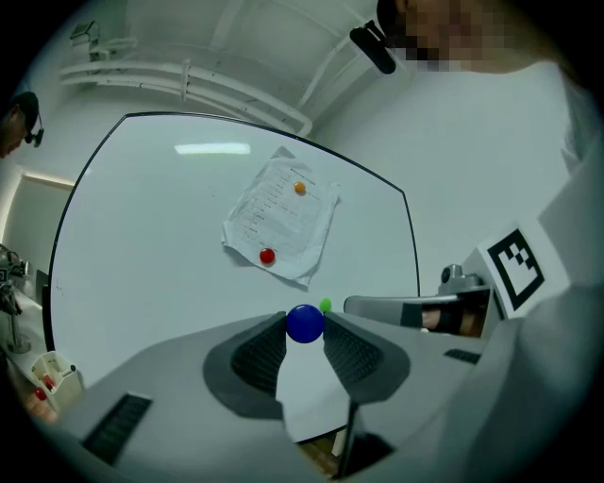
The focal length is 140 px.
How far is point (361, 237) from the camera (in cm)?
39.0
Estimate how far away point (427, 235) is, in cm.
67.1
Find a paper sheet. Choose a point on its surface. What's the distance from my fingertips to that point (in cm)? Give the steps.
Where the fingertips would meet: pixel (312, 307), depth ≈ 11.0 cm
Paper sheet: pixel (277, 219), depth ≈ 30.1 cm
Forward = object depth - fingertip depth = 30.1 - 11.0 = 19.1 cm
Right of the fingertips ≈ -6.1 cm
Down from the fingertips ≈ -10.2 cm
Straight-line distance = √(forward² + right² + down²) = √(19.1² + (-6.1)² + (-10.2)²) = 22.5 cm
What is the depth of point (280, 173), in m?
0.33
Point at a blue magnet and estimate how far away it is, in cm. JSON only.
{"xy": [305, 324], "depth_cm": 11.0}
